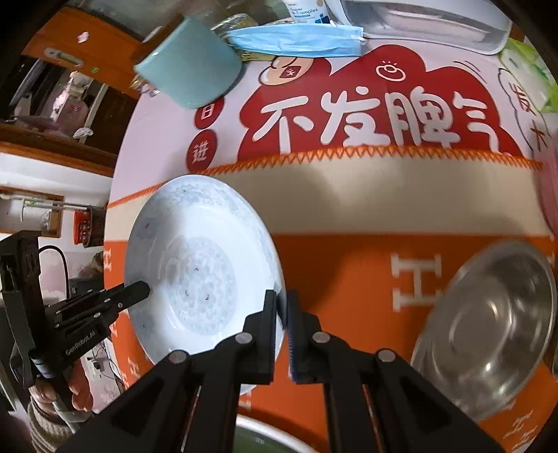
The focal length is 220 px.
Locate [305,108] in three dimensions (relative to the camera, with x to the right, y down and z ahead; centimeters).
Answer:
(2.6, -13.8, 19.3)

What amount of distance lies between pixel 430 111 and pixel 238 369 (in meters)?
0.249

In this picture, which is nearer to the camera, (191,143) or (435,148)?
(435,148)

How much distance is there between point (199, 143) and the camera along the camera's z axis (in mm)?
247

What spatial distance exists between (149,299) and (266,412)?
182 millimetres

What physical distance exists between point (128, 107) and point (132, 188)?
44.95 inches

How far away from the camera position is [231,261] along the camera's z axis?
0.504 ft

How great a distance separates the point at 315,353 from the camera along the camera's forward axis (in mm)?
73

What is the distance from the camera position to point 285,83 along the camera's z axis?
204 millimetres

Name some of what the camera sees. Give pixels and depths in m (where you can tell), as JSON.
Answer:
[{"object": "supplement bottle", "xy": [305, 10]}, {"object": "tablecloth", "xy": [348, 212], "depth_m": 0.172}]

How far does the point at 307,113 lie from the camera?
0.191 m

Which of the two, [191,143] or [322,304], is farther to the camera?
[191,143]

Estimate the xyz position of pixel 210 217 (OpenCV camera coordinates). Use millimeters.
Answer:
(-55, -17, 161)

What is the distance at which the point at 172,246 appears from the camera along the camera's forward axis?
180mm

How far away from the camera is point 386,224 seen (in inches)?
6.25

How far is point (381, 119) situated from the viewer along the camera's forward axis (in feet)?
0.531

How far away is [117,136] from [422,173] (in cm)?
137.5

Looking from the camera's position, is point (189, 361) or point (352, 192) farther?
point (352, 192)
